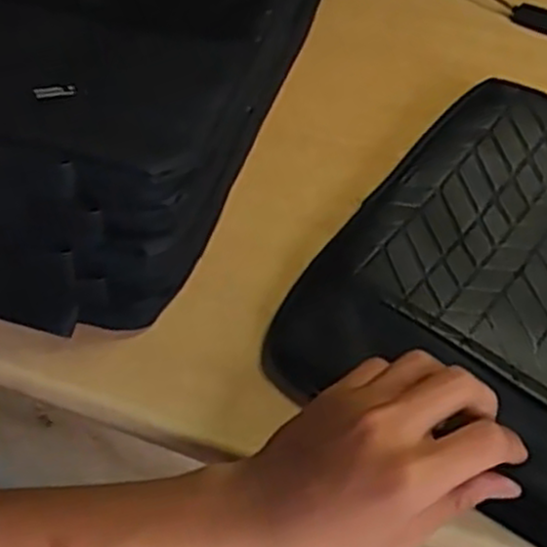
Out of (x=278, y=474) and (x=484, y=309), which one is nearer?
(x=278, y=474)

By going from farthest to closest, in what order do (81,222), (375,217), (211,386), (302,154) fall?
(302,154), (375,217), (211,386), (81,222)

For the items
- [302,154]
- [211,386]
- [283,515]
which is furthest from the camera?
[302,154]

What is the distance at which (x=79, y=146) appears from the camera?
362 mm

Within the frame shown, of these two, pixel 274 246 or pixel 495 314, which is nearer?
pixel 495 314

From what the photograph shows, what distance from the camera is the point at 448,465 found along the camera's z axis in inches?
13.14

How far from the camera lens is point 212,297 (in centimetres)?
45.4

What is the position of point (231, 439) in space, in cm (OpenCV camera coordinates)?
(-2.2, 8.4, 40.0)

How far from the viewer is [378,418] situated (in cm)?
33.9

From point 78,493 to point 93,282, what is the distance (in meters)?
0.106

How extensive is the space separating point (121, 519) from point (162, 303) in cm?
12.0

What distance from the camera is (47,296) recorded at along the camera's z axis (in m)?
0.411

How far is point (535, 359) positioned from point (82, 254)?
23.8cm

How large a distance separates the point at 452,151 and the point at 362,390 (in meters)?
0.205

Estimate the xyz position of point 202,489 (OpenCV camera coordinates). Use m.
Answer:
(-0.034, 0.101, 0.365)

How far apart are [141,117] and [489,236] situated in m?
0.216

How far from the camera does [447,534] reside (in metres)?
0.375

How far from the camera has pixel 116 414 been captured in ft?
1.343

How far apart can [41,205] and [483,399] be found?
22.7cm

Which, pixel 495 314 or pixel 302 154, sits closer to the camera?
pixel 495 314

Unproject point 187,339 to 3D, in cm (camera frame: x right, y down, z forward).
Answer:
(-4.9, 3.7, 43.6)

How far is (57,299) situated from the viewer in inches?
16.17

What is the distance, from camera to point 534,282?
1.463 feet
